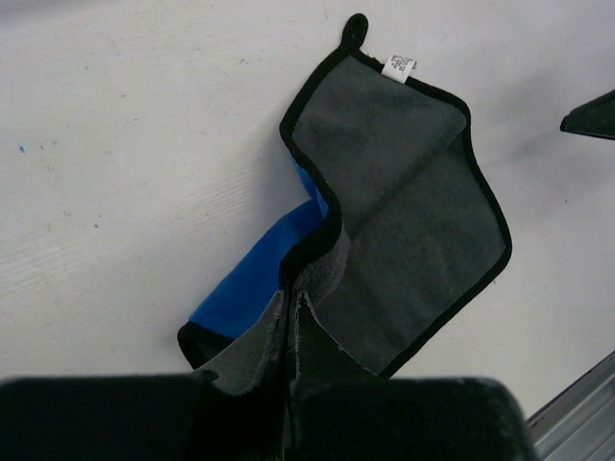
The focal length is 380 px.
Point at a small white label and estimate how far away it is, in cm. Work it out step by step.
Location: (398, 67)
Endpoints: (386, 62), (409, 72)
Apparent size = sqrt((409 - 386)^2 + (72 - 62)^2) = 25 px
Actual size: about 2.2 cm
Depth = focal length * actual size / apparent size = 380 * 2.2 / 25 = 33.4 cm
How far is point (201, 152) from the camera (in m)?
0.27
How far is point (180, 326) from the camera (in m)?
0.25
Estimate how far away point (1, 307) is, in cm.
21.9
